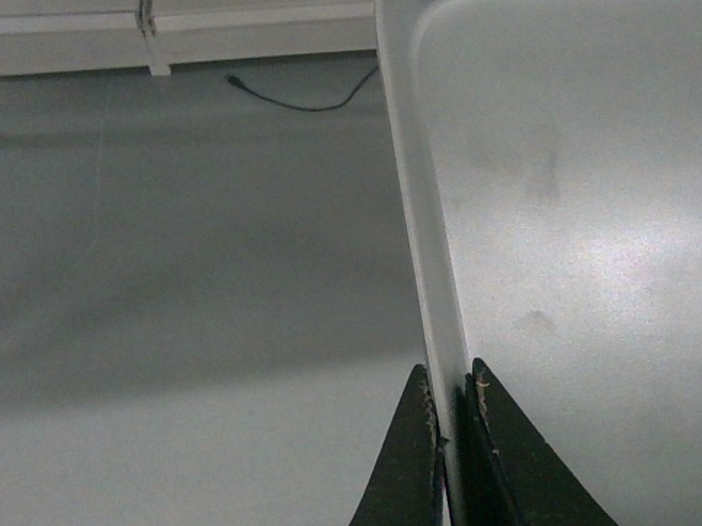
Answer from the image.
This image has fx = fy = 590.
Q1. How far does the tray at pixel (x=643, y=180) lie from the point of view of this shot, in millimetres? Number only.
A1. 118

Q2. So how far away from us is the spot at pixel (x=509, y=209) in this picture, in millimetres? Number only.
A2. 115

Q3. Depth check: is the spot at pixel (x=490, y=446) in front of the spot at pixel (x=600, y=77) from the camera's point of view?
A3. Yes.

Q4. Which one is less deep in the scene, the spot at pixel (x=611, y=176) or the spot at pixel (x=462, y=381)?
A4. spot at pixel (x=462, y=381)

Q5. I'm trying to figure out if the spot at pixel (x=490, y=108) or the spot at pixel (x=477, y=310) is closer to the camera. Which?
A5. spot at pixel (x=477, y=310)

